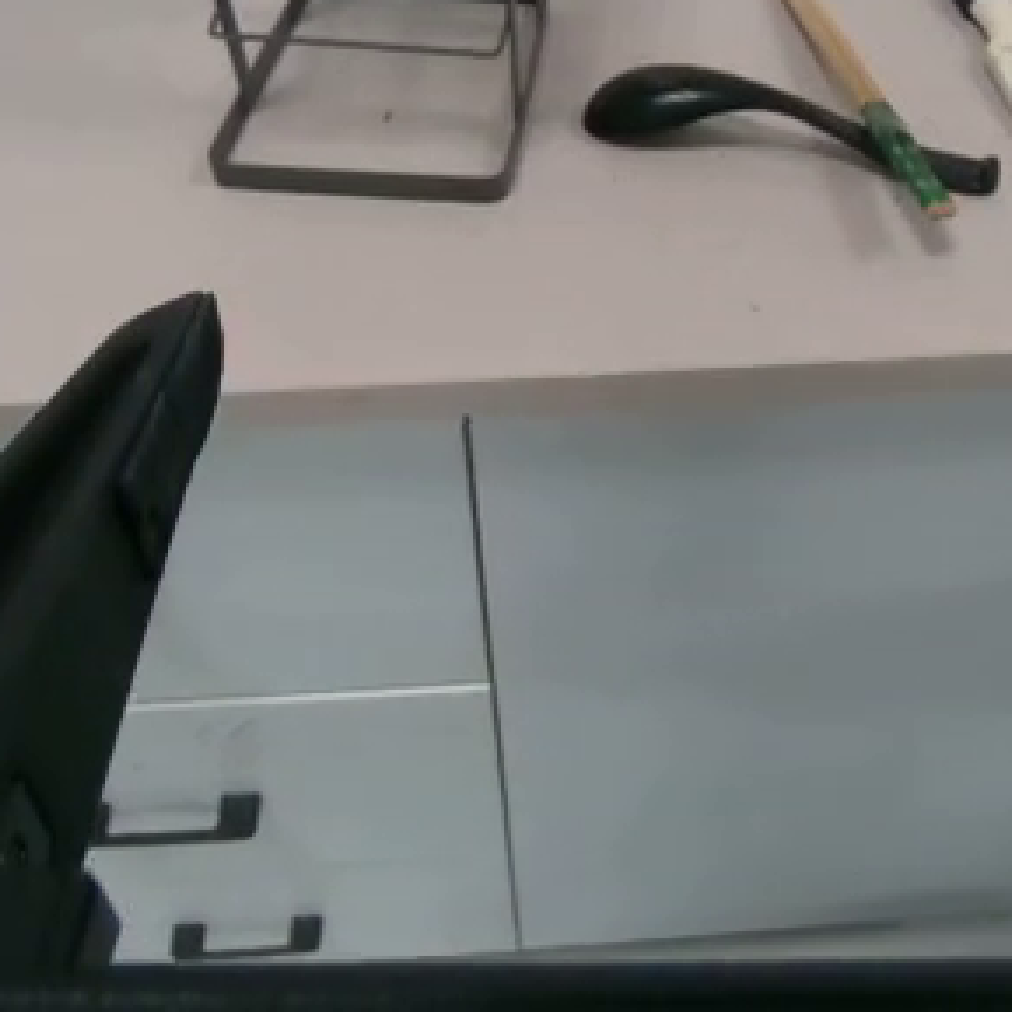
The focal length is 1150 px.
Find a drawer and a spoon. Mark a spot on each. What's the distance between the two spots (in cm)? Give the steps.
Drawer: pixel (309, 824), depth ≈ 65.1 cm
Spoon: pixel (660, 99), depth ≈ 44.7 cm
Gap across the image ≈ 40.7 cm
Depth gap = 65.1 - 44.7 = 20.4 cm
Total distance = √(gap across the image² + depth gap²) = √(40.7² + 20.4²) = 45.5 cm
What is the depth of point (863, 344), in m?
0.377
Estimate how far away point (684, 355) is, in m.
0.373
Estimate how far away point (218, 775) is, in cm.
59.7
